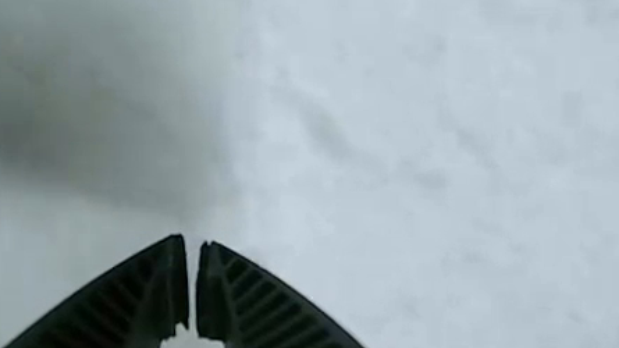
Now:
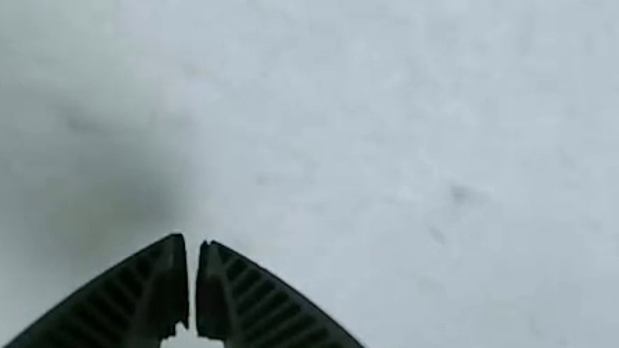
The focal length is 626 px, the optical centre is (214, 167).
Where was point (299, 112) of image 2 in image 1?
[543, 208]
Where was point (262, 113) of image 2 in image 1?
[507, 197]
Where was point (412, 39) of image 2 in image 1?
out of view
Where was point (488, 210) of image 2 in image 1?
out of view
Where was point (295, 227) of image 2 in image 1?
[471, 304]
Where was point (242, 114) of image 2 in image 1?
[488, 192]
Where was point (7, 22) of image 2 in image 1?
[308, 21]
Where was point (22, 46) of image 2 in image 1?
[310, 50]
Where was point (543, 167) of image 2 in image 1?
out of view
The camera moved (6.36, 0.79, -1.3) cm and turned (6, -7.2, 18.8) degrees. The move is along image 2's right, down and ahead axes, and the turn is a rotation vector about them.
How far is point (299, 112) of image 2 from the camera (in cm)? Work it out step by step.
Match in image 1: (543, 208)
Lens distortion: small
Without the rotation = (543, 208) rotated by (-6, 7.2, -18.8) degrees = (657, 148)
Disparity in x = 657 − 299 = 358 px
Pixels from centre = 657 − 214 = 443 px
Depth = (focal length × move right − pixels from centre × move ahead) ÷ disparity = (626 × 6.36 − 443 × (-1.3)) ÷ 358 = (3981.36 − (-575.9)) ÷ 358 = 4557.26 ÷ 358 = 12.7 cm
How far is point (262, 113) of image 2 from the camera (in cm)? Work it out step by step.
Match in image 1: (507, 197)
Lens distortion: small
Without the rotation = (507, 197) rotated by (-6, 7.2, -18.8) degrees = (614, 149)
Disparity in x = 614 − 262 = 352 px
Pixels from centre = 614 − 214 = 400 px
Depth = (focal length × move right − pixels from centre × move ahead) ÷ disparity = (626 × 6.36 − 400 × (-1.3)) ÷ 352 = (3981.36 − (-520)) ÷ 352 = 4501.36 ÷ 352 = 12.8 cm
